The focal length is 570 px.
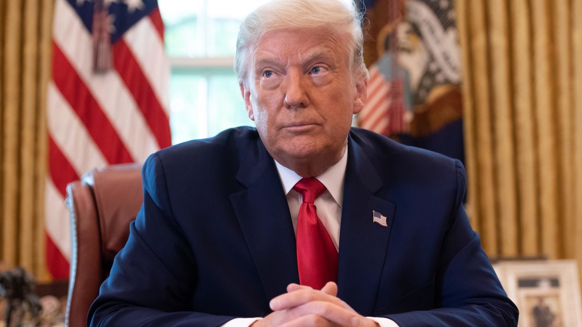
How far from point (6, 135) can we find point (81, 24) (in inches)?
29.2

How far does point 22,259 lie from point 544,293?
272 centimetres

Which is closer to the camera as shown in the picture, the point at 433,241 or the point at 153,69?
the point at 433,241

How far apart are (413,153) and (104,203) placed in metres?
0.99

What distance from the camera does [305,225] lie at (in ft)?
5.29

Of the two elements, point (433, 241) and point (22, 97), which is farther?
point (22, 97)

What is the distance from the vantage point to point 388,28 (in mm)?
3242

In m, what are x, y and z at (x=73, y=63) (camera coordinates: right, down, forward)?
(-1.23, -0.57, 3.23)

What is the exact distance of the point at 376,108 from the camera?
3.26 metres

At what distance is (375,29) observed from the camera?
10.7 feet

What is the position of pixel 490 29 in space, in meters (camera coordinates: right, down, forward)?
(1.13, -0.76, 3.24)

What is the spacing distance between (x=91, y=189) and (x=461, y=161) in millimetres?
2255

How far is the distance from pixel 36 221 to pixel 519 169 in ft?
8.97

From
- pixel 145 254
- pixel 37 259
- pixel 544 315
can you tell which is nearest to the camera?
pixel 145 254

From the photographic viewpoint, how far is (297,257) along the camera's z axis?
5.22 ft

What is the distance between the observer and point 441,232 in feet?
5.30

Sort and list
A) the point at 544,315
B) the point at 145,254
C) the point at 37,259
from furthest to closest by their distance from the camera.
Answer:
the point at 37,259
the point at 544,315
the point at 145,254

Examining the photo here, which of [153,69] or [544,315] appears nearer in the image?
[544,315]

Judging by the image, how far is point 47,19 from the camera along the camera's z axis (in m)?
3.20

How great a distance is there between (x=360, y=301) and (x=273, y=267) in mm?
253

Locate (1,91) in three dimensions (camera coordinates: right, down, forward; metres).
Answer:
(-1.61, -0.40, 3.18)

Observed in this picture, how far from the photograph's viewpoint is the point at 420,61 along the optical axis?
10.8ft

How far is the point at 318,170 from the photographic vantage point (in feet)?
5.64
